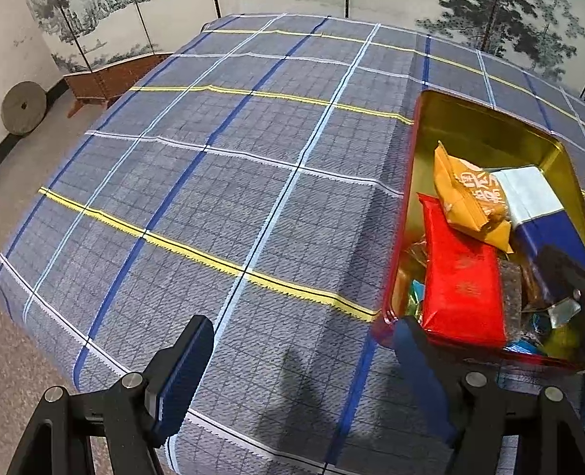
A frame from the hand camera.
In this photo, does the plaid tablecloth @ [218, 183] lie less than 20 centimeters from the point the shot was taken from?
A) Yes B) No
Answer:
B
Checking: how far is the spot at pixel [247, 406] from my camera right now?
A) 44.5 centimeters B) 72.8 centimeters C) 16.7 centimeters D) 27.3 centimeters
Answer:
C
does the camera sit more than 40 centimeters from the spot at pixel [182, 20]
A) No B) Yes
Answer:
B
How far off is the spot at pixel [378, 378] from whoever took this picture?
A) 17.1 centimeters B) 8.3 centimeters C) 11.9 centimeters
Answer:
A
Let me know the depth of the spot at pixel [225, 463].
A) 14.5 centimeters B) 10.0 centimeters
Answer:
A
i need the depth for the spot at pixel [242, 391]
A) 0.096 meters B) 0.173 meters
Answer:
B
